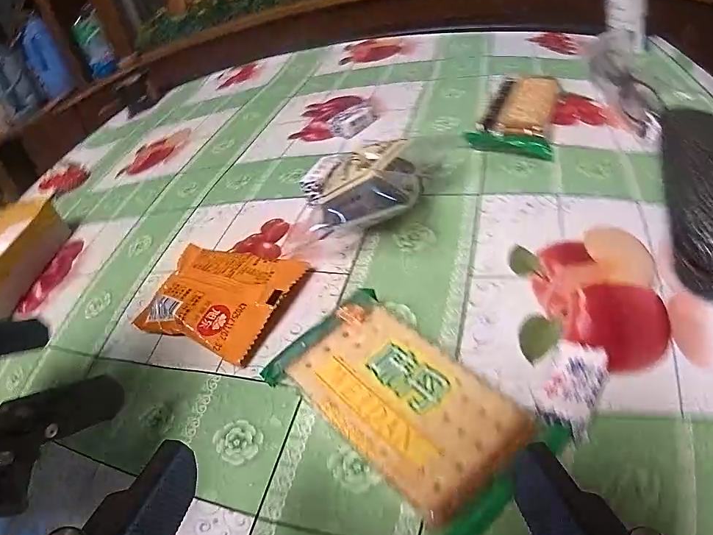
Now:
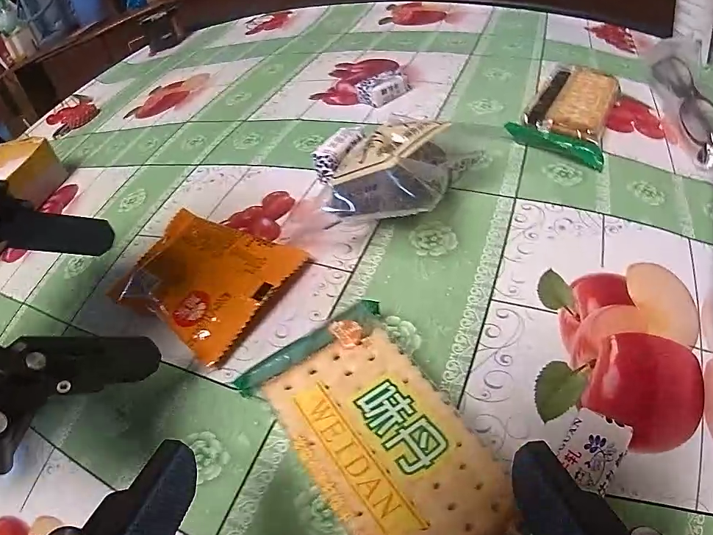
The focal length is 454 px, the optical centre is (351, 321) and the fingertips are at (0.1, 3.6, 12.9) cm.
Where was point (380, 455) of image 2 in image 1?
[395, 402]
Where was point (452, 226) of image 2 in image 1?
[428, 225]
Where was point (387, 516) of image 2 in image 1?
[408, 448]
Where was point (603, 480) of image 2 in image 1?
[587, 394]
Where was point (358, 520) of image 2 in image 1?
[385, 458]
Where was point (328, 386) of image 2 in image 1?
[343, 357]
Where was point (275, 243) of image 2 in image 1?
[278, 259]
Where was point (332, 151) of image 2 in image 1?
[317, 177]
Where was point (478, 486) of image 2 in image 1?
[482, 412]
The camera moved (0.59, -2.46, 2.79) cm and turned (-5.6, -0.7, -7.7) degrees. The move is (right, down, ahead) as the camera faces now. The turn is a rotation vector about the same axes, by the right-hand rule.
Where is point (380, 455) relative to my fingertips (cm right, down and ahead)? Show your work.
Match in image 1: (395, 402)
Lens distortion: small
With the camera's turn undone = (395, 402) rotated by (5.6, 0.7, 7.7) degrees = (392, 362)
Disparity in y = 362 - 455 = -93 px
Pixels from centre = 362 - 321 = 41 px
Depth = (focal length * move down - pixels from centre * move ahead) / disparity = (454 * (-2.46) - 41 * 2.79) / (-93) = (-1116.84 - 114.39) / (-93) = -1231.23 / (-93) = 13.2 cm
Right of the camera = (x - centre x) * depth / focal length = (380 - 351) * 13.2 / 454 = 0.8 cm
Down from the camera = (y - centre y) * depth / focal length = (455 - 321) * 13.2 / 454 = 3.9 cm
From the fingertips = (right, down, depth) - fingertips = (0.8, 3.9, 13.2) - (0.1, 3.6, 12.9) = (0.7, 0.3, 0.3) cm
Would closing now pinch that exact spot? yes
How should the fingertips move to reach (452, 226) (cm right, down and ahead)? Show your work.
Match in image 1: (428, 225)
Lens distortion: small
With the camera's turn undone = (428, 225) rotated by (5.6, 0.7, 7.7) degrees = (451, 189)
Disparity in y = 189 - 226 = -37 px
Pixels from centre = 189 - 321 = -132 px
Depth = (focal length * move down - pixels from centre * move ahead) / disparity = (454 * (-2.46) - (-132) * 2.79) / (-37) = (-1116.84 - (-368.28)) / (-37) = -748.56 / (-37) = 20.2 cm
Right of the camera: about 4.7 cm
Down from the camera: about -4.4 cm
From the fingertips = (right, down, depth) - fingertips = (4.7, -4.4, 20.2) - (0.1, 3.6, 12.9) = (4.6, -8.0, 7.3) cm
Would closing now pinch that exact spot? no
